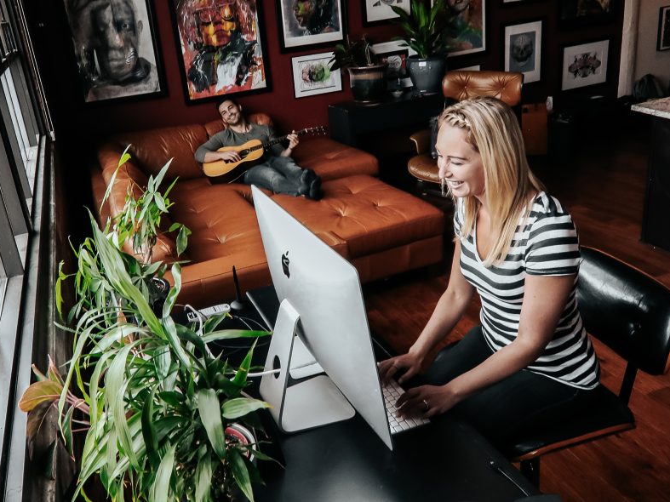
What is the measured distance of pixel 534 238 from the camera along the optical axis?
1.56 meters

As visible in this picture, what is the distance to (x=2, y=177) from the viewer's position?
2198 millimetres

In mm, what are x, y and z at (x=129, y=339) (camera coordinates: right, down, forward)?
(-372, 160, 1131)

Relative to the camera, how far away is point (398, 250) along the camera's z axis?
3.70 m

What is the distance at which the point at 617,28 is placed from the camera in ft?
21.2

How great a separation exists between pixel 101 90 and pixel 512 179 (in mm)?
4001

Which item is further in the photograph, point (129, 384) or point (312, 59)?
point (312, 59)

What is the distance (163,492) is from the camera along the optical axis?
3.00 ft

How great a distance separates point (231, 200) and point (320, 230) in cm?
87

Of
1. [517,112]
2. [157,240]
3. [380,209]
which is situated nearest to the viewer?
[157,240]

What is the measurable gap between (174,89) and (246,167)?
0.91 metres

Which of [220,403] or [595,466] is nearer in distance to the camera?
[220,403]

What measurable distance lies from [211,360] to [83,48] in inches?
168

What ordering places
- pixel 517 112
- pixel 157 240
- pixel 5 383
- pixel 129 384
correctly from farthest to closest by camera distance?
pixel 517 112 → pixel 157 240 → pixel 5 383 → pixel 129 384

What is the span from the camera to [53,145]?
4.02 meters

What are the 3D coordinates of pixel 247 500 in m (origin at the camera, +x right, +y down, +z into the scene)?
(-0.18, 0.50, 1.27)

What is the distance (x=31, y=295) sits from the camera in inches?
77.3

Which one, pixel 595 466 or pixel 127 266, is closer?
pixel 127 266

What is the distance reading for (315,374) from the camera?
5.33 ft

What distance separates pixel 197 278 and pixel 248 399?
2028mm

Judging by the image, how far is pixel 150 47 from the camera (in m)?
4.78

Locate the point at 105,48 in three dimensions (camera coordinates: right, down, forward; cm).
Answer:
(-172, -151, 466)

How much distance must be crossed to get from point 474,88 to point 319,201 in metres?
1.97
